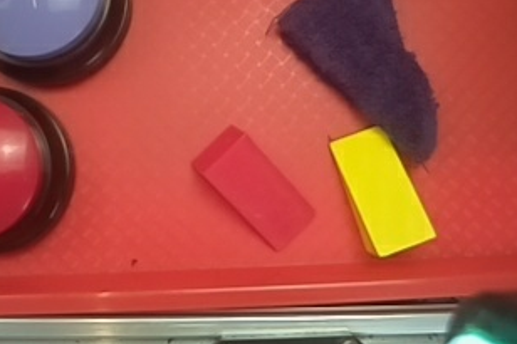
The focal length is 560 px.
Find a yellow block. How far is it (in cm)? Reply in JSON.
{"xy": [380, 192], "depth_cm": 28.0}
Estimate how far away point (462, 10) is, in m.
0.29
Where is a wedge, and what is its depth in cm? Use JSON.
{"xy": [254, 188], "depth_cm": 27.8}
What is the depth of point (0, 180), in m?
0.26
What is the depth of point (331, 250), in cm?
29.1
